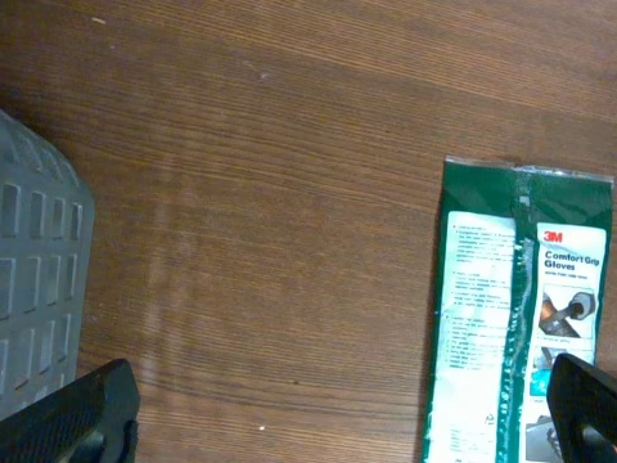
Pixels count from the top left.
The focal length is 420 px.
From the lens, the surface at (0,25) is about 326 millimetres away.
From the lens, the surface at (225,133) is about 325 millimetres away.
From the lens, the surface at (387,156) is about 326 millimetres away.
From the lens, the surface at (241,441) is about 314 millimetres away.
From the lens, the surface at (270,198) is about 323 millimetres away.
